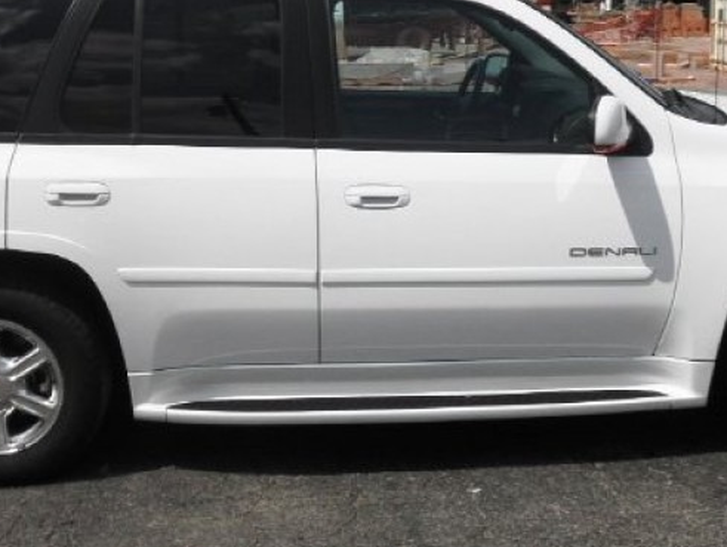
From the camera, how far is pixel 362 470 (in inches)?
178

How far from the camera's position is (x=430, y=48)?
4665mm

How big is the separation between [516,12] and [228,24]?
1.00 m

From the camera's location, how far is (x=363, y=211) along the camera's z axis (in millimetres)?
4130

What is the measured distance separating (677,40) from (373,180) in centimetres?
2706

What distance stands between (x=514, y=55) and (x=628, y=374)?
3.85ft

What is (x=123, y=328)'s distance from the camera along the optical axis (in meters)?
4.21

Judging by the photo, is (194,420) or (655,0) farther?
(655,0)

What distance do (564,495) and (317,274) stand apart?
111cm

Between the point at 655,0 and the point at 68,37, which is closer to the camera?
the point at 68,37

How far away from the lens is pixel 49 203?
410 centimetres

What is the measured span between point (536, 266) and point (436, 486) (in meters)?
0.83

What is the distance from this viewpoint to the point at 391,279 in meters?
4.17

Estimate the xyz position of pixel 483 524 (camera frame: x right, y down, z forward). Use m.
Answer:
(0.38, 0.79, 4.06)

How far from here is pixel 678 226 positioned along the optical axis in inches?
167

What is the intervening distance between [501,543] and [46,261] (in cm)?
173

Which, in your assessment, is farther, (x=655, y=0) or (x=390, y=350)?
(x=655, y=0)

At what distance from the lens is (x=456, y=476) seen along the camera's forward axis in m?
4.44

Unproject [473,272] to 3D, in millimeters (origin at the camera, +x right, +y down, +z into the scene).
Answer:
(362, -7, 4177)

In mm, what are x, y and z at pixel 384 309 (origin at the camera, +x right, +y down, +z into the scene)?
(69, 116, 4198)

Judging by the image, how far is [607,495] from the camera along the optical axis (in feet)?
14.0
